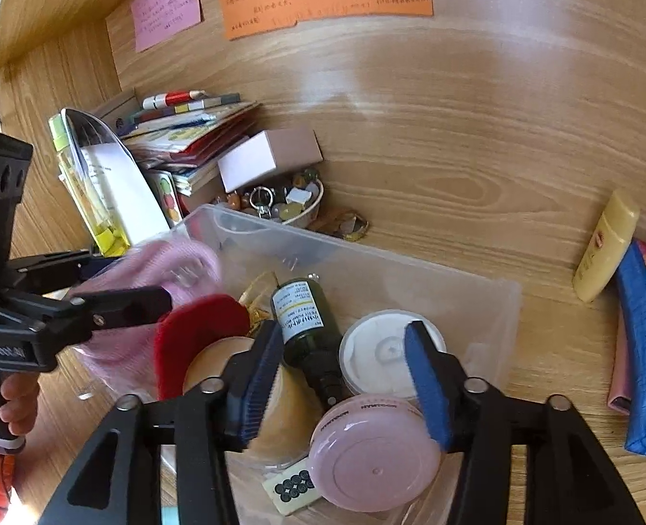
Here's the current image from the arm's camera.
distance from camera to pixel x=539, y=288 in centimeters? Reply in plain English.
Answer: It's 21.6 cm away.
Of pixel x=333, y=177 and pixel x=300, y=18, which lies nearer to the camera? Reply in plain English.
Answer: It's pixel x=300, y=18.
Give me the depth of pixel x=542, y=330. (Unit: centimeters) Reply in plain English.
Answer: Approximately 18.7 cm.
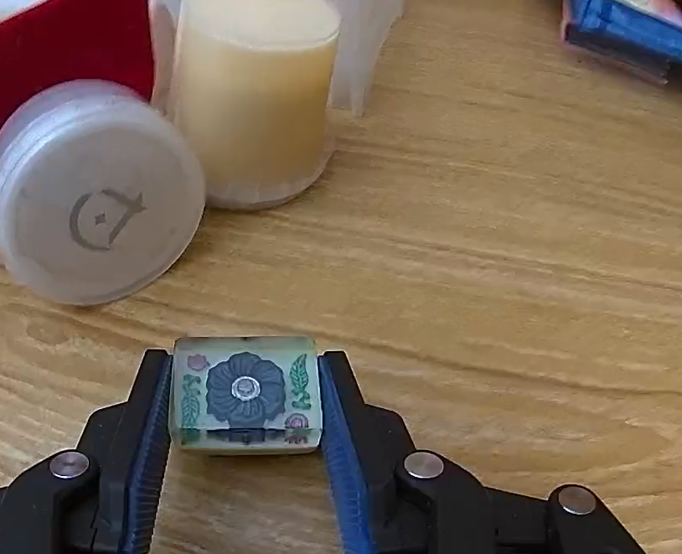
distance from camera to pixel x=604, y=187 in centimeters? Reply in plain English.
Answer: It's 21.0 cm away.
Of pixel x=31, y=97 and pixel x=555, y=261, which lies nearer to the camera? Reply in plain English.
Answer: It's pixel x=31, y=97.
Give me the depth of pixel x=173, y=411. (Unit: centimeters) Reply in plain English.
Answer: Approximately 10.9 cm.
